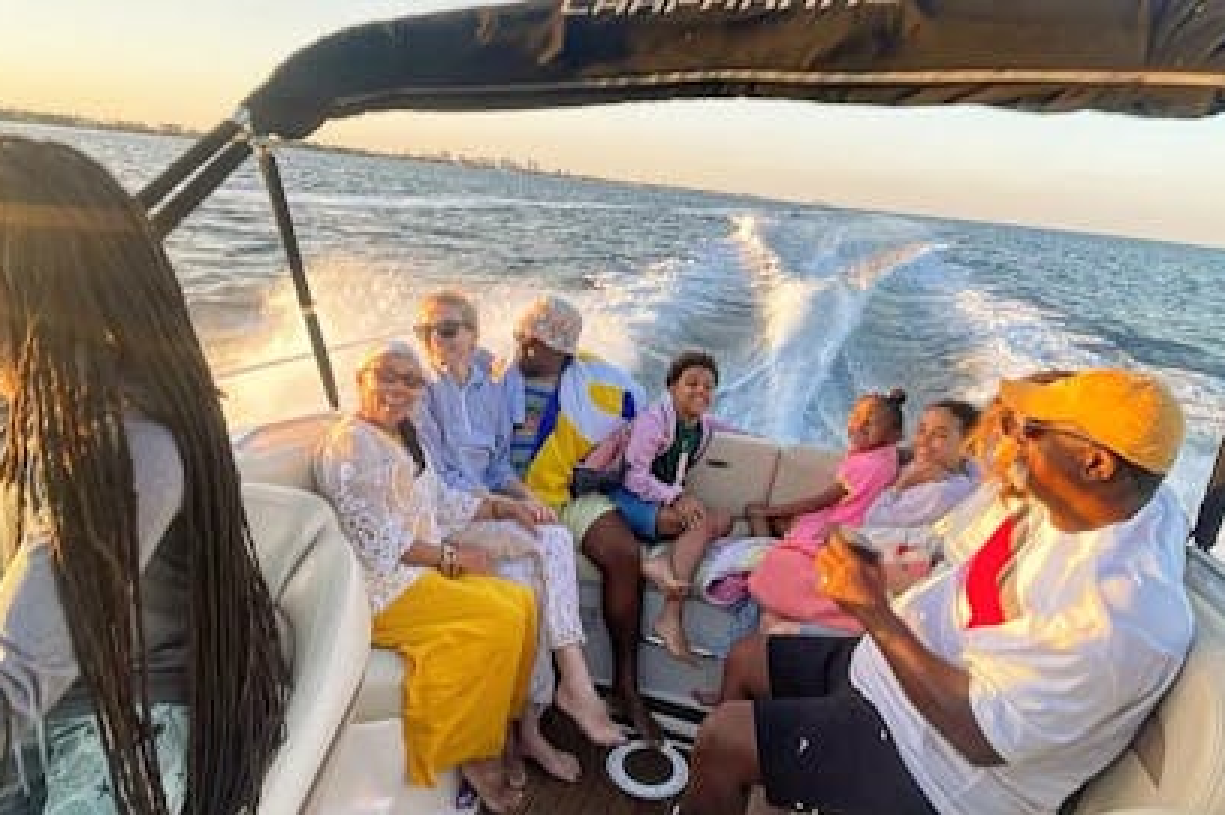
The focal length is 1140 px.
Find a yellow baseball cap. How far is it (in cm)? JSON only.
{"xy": [1108, 412], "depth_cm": 154.3}
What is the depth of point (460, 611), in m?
2.104
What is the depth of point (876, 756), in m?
1.707
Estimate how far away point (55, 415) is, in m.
1.196
